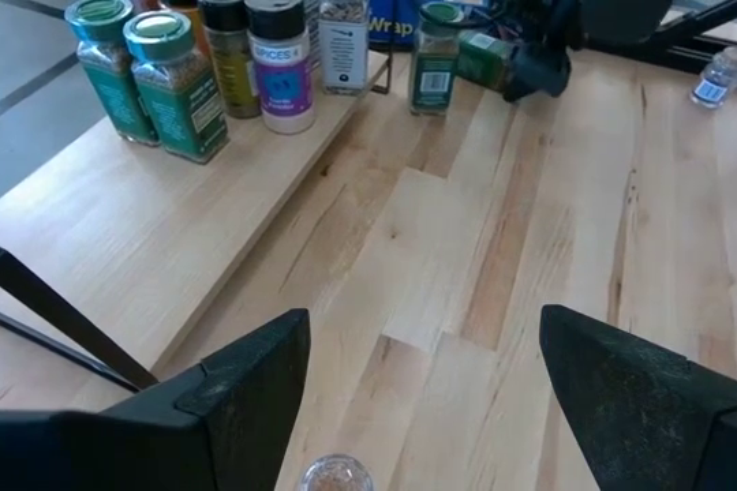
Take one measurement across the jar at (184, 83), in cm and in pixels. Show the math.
Physical size ≈ 5.5 cm
Edges: (144, 99), (212, 72)
Size in pixels = √((212 − 144)² + (99 − 72)²) = 73 px
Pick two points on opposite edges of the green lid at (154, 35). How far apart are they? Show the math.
Physical size ≈ 4.2 cm
Edges: (126, 37), (191, 33)
Size in pixels = √((191 − 126)² + (37 − 33)²) = 65 px
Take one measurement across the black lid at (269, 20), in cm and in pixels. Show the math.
Physical size ≈ 4.1 cm
Edges: (248, 22), (304, 19)
Size in pixels = √((304 − 248)² + (22 − 19)²) = 56 px
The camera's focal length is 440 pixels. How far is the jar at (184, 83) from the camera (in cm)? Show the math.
Depth = focal length × physical size / size in pixels = 440 × 5.5 / 73 = 33.2 cm
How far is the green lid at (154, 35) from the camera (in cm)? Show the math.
Depth = focal length × physical size / size in pixels = 440 × 4.2 / 65 = 28.4 cm
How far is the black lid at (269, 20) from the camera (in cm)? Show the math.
Depth = focal length × physical size / size in pixels = 440 × 4.1 / 56 = 32.2 cm
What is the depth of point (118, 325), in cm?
28.5
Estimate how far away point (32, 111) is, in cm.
172.7
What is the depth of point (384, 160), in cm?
45.4
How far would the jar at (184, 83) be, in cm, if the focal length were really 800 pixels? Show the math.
Depth = focal length × physical size / size in pixels = 800 × 5.5 / 73 = 60.3 cm
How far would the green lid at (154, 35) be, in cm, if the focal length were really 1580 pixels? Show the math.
Depth = focal length × physical size / size in pixels = 1580 × 4.2 / 65 = 102.1 cm
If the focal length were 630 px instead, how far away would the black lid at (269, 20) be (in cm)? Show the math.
Depth = focal length × physical size / size in pixels = 630 × 4.1 / 56 = 46.1 cm
